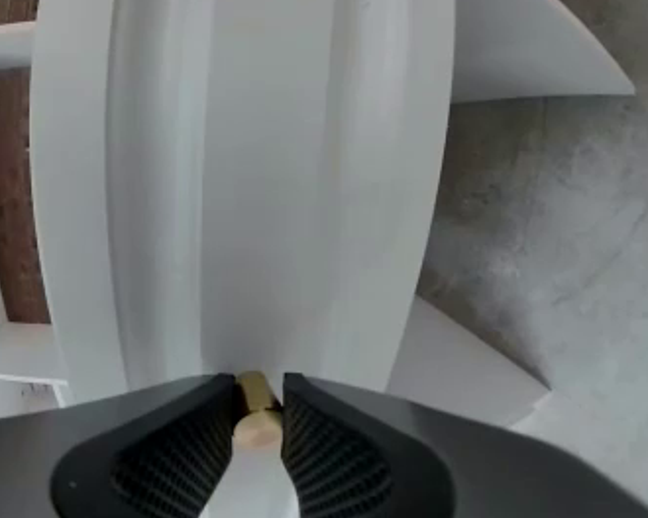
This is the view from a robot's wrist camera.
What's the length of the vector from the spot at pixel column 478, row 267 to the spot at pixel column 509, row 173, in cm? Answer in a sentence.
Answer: From the spot at pixel column 478, row 267 to the spot at pixel column 509, row 173 it is 24.9 centimeters.
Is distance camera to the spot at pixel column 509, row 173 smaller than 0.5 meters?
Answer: No.
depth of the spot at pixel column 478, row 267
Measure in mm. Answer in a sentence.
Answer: Looking through the camera, the spot at pixel column 478, row 267 is about 770 millimeters away.
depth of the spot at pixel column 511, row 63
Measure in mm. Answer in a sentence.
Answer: The depth of the spot at pixel column 511, row 63 is 443 millimeters.
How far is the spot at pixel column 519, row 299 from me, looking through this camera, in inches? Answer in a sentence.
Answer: The depth of the spot at pixel column 519, row 299 is 26.2 inches.
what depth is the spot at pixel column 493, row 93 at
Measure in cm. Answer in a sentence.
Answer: The depth of the spot at pixel column 493, row 93 is 60.9 centimeters.
